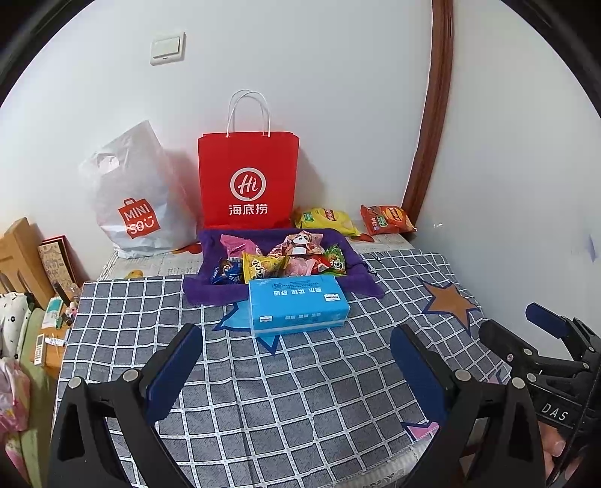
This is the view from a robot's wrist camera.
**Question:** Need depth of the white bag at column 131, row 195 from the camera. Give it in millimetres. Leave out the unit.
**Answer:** 394

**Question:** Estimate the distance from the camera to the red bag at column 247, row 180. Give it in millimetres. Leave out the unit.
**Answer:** 509

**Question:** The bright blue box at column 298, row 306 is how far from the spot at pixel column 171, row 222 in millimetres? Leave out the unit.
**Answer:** 359

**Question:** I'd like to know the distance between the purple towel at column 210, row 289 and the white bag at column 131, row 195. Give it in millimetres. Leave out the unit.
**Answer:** 282

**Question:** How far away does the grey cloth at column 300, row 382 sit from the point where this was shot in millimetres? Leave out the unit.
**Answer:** 293

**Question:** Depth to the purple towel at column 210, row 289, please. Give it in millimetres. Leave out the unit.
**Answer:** 387

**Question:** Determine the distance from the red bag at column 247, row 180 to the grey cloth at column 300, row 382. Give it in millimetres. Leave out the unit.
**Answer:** 435

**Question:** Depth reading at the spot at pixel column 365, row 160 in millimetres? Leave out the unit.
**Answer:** 659

